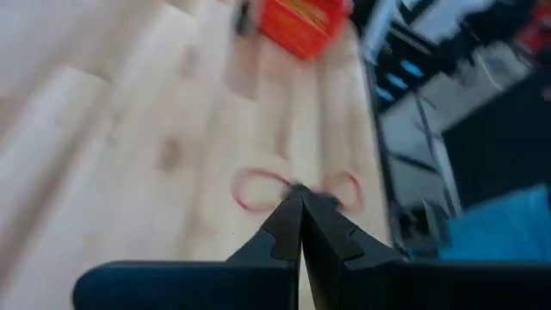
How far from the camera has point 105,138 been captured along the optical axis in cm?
22.8

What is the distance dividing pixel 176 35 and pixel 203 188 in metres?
0.19

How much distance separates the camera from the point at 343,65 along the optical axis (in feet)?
1.48

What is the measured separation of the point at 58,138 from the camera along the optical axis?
0.21m

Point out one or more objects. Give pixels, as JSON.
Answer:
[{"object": "reddish-brown rubber band", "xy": [258, 189]}]

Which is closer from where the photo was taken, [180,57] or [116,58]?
[116,58]

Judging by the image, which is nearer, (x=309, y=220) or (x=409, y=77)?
(x=309, y=220)

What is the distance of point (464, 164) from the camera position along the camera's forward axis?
6.520ft

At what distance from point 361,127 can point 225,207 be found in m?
0.23

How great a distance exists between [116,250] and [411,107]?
2527mm

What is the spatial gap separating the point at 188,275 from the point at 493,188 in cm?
220.4

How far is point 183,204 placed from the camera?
231 millimetres

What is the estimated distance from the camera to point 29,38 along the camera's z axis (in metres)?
0.24

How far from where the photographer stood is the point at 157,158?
9.42 inches

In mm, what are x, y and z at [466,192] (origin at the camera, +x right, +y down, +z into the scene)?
(1297, 241, 1897)

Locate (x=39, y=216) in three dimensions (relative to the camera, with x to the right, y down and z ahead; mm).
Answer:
(-158, 39, 184)

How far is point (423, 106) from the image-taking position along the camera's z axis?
95.86 inches

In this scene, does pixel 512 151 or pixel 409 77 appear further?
pixel 512 151
